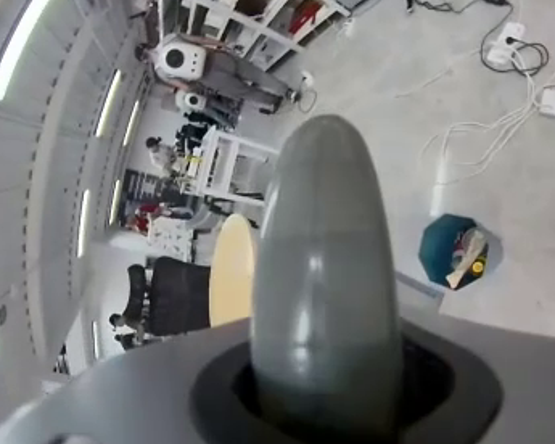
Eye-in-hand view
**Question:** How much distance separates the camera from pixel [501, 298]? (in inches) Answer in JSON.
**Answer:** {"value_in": 24.6}

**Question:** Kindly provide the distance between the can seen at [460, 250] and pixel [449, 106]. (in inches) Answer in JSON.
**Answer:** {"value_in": 26.8}

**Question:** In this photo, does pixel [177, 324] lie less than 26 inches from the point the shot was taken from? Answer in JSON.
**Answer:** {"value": false}

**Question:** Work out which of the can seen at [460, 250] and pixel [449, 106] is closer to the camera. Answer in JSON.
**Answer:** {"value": "can seen at [460, 250]"}

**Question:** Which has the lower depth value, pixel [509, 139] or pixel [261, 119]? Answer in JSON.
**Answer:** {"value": "pixel [509, 139]"}

